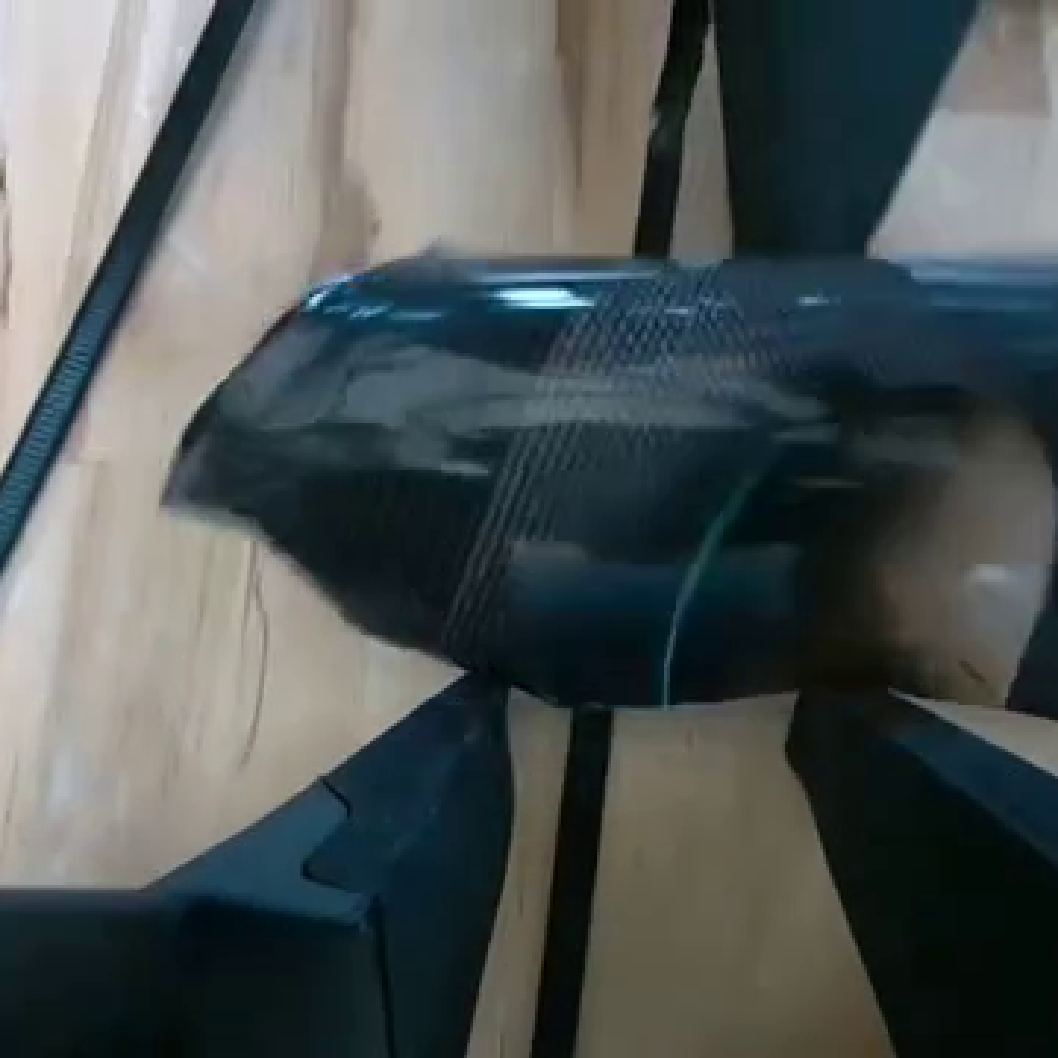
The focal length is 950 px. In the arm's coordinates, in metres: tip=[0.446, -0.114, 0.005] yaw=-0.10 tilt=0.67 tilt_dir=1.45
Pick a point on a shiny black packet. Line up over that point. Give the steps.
Shiny black packet: pixel (712, 501)
Going straight down, the gripper lands at: (630, 704)
Offset right in the picture ≈ 0.008 m
Offset up in the picture ≈ 0.020 m
Picture right, in the arm's axes = (cos(yaw), sin(yaw)) = (cos(-0.10), sin(-0.10)) = (0.995, -0.100)
Picture up, in the arm's axes = (-sin(yaw), cos(yaw)) = (0.100, 0.995)
Move = offset right × picture right + offset up × picture up = 0.008 × (0.995, -0.100) + 0.020 × (0.100, 0.995) = (0.010, 0.019) m
Target = tip + move = (0.446, -0.114) + (0.010, 0.019) = (0.456, -0.095) m
Length of the move = √(0.010² + 0.019²) = 0.021 m
Lined up before the move (within 0.02 m)? 0.021 ≥ 0.02, so no
